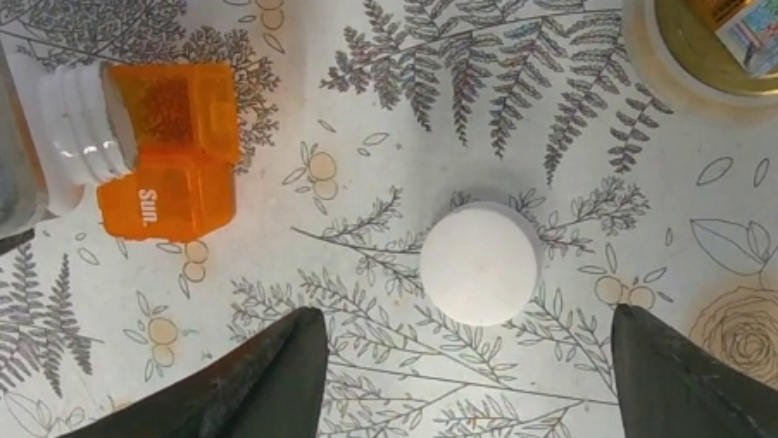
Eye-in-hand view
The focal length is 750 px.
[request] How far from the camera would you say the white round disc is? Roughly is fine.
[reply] 9 inches
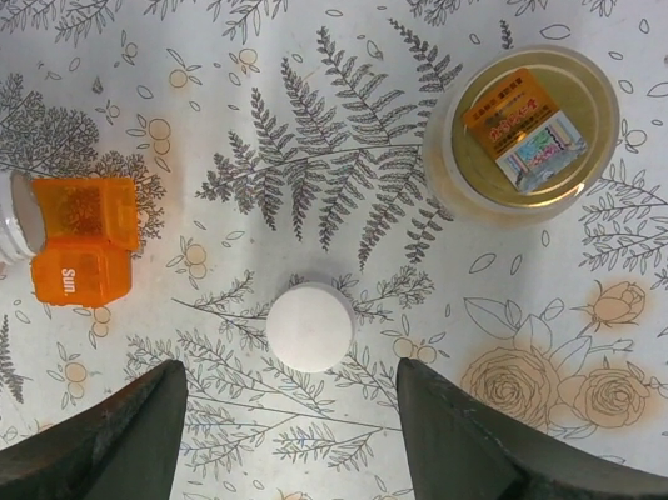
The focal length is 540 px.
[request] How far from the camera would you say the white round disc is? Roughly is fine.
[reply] 9 inches
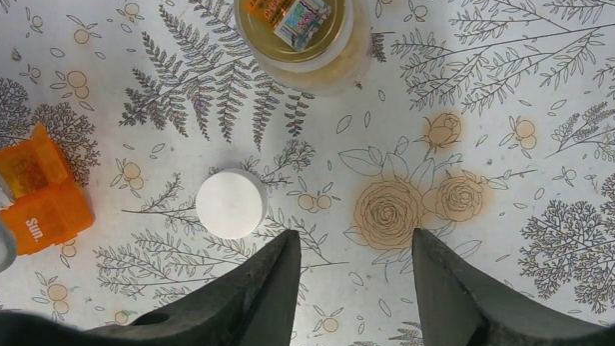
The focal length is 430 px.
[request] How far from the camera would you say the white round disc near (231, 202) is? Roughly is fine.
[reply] 10 inches
